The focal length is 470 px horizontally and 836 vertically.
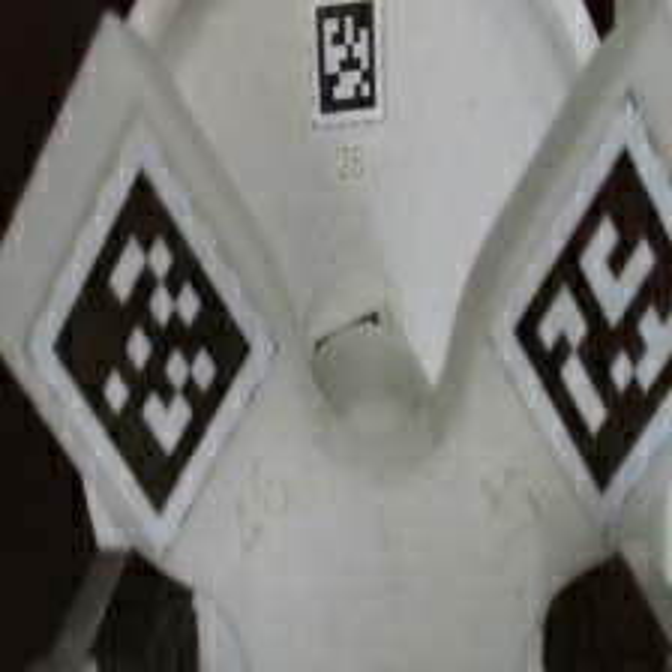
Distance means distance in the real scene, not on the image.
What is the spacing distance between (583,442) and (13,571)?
21.7cm

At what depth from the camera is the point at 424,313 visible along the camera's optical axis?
17.8 cm

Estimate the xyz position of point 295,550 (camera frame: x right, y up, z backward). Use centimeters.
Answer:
(-0.7, -1.8, -6.9)

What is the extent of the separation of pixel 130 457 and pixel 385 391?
4.5cm

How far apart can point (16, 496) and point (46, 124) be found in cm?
8.5

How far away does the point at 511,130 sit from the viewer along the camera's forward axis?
0.558 ft

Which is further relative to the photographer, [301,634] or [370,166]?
[370,166]

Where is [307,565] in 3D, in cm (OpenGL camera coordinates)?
(-0.5, -1.9, -6.9)

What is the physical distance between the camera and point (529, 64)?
16.7 centimetres

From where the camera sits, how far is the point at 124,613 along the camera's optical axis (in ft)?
0.22

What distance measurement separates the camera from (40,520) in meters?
0.19

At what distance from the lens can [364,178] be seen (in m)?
0.17

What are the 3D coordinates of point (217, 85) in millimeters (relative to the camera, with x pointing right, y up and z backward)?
(-44, 49, -168)

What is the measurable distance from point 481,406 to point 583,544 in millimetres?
19

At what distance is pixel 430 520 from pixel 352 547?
0.037 ft

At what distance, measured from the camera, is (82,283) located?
0.197 ft

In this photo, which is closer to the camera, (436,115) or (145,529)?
(145,529)

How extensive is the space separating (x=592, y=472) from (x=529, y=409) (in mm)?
10

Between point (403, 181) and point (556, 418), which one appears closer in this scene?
point (556, 418)

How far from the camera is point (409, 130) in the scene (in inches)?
6.71

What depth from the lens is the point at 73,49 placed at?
6.67 inches
